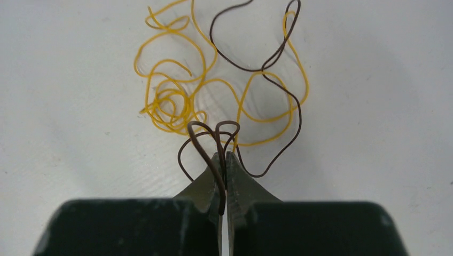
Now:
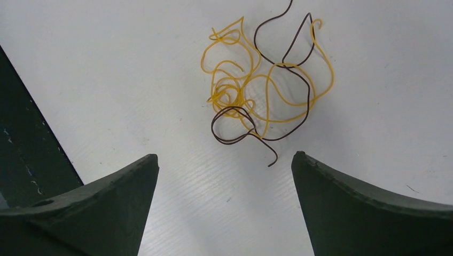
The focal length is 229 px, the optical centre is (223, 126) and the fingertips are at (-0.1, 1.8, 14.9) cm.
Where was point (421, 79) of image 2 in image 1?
[406, 96]
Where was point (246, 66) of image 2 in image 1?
[197, 66]
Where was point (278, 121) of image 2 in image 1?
[242, 144]
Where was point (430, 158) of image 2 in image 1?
[413, 190]
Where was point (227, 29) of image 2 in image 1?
[169, 9]
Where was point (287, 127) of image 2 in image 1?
[251, 152]
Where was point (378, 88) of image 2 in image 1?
[359, 105]
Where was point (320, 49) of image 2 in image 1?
[294, 50]
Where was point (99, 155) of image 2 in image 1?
out of view
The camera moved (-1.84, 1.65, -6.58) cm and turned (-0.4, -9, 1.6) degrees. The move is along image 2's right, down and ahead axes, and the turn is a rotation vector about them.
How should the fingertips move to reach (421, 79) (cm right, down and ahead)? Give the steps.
In image 1: (406, 96)
Lens distortion: small
Without the rotation = (406, 96) rotated by (0.4, 9, -1.6) degrees = (473, 83)
Shift in x = 473 - 421 = 52 px
Pixels from centre = 473 - 223 = 250 px
Depth = (focal length * move right - pixels from centre * move ahead) / shift = (229 * (-1.84) - 250 * (-6.58)) / 52 = (-421.36 - (-1645)) / 52 = 1223.64 / 52 = 23.5 cm
Right of the camera ~ 20.8 cm
Down from the camera ~ -4.9 cm
From the fingertips = (right, down, depth) - fingertips = (20.8, -4.9, 23.5) - (-0.1, 1.8, 14.9) = (20.9, -6.7, 8.6) cm
If I closed now, would that point be between the fingertips? no
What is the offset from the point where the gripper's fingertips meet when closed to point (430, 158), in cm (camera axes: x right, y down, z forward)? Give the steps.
In image 1: (413, 190)
Lens distortion: small
Without the rotation = (413, 190) rotated by (0.4, 9, -1.6) degrees = (485, 192)
Shift in x = 485 - 430 = 55 px
Pixels from centre = 485 - 223 = 262 px
Depth = (focal length * move right - pixels from centre * move ahead) / shift = (229 * (-1.84) - 262 * (-6.58)) / 55 = (-421.36 - (-1723.96)) / 55 = 1302.6 / 55 = 23.7 cm
Right of the camera ~ 22.0 cm
Down from the camera ~ 3.5 cm
From the fingertips = (right, down, depth) - fingertips = (22.0, 3.5, 23.7) - (-0.1, 1.8, 14.9) = (22.1, 1.7, 8.8) cm
If I closed now, would that point be between the fingertips? no
